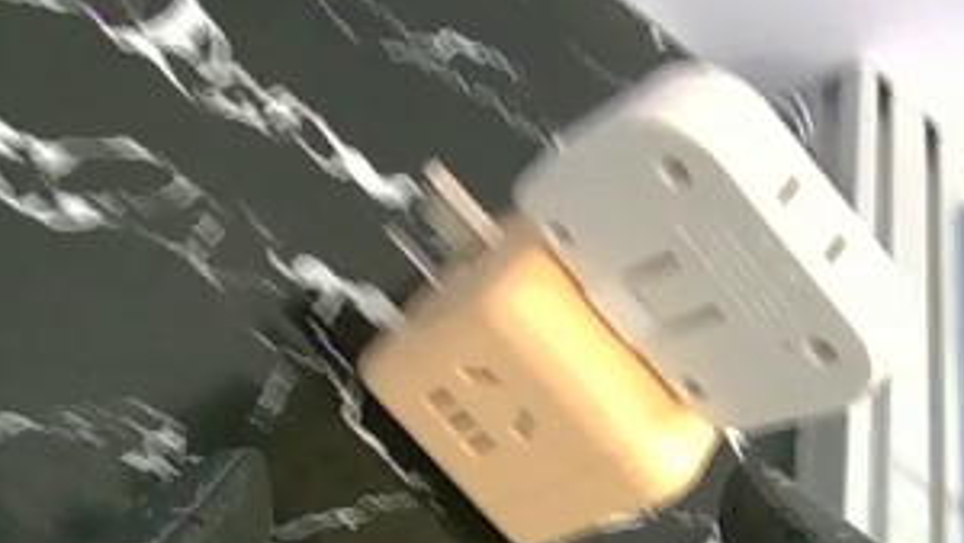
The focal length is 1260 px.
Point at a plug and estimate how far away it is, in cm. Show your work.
Location: (689, 213)
Endpoints: (605, 106), (842, 406)
Apparent size = √((842 - 605)² + (406 - 106)²) = 382 px
Physical size ≈ 6.6 cm
Depth = focal length × physical size / apparent size = 1260 × 6.6 / 382 = 21.8 cm
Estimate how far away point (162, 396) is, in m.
0.25
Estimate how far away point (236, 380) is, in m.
0.26
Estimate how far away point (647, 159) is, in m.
0.21
